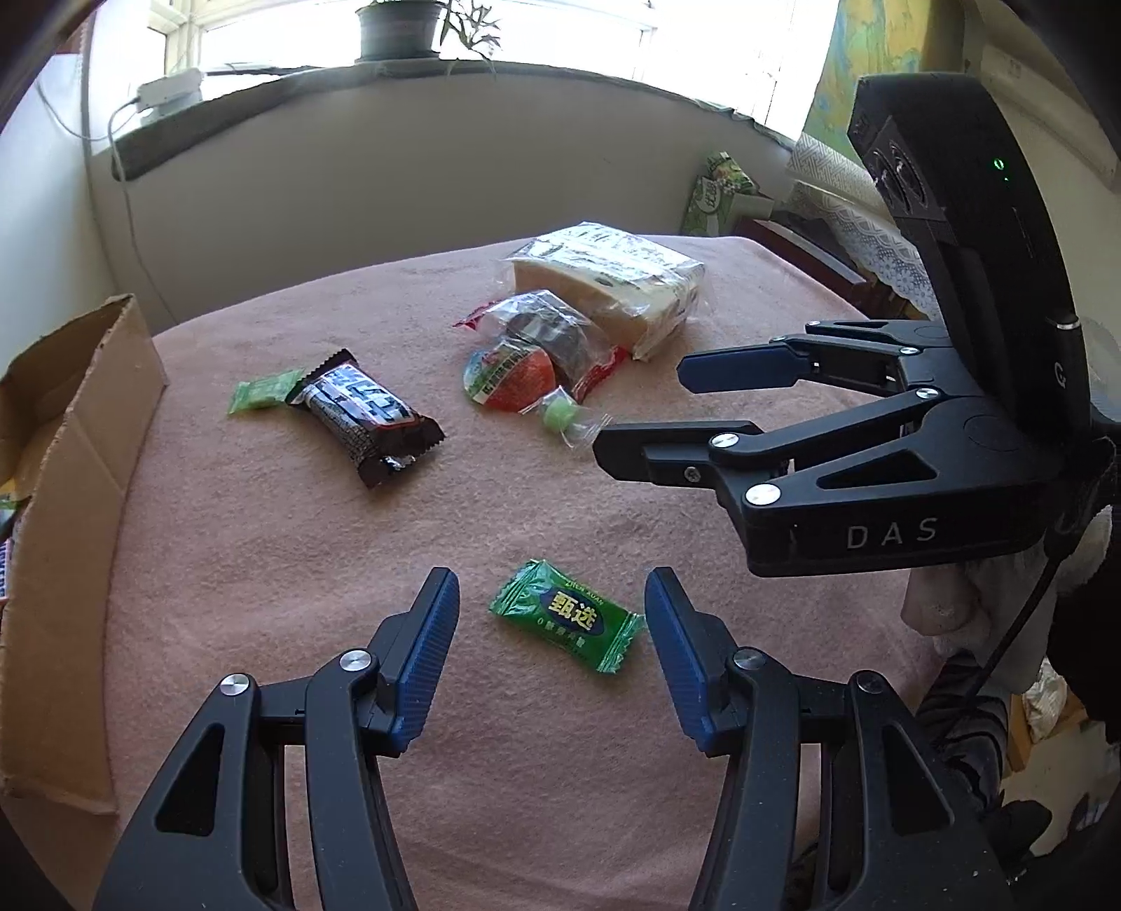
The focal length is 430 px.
<question>Is a finger opening of 0.036 m too small for the green candy wrapper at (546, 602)? Reply YES or NO.</question>
<answer>NO</answer>
<question>If the robot picked up the green candy wrapper, which horizontal direction would it need to carry it to reach the green sachet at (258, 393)?</question>
<answer>left</answer>
<question>Judging by the image, which way, down or up, should the green candy wrapper go to reach the green sachet?</question>
<answer>up</answer>
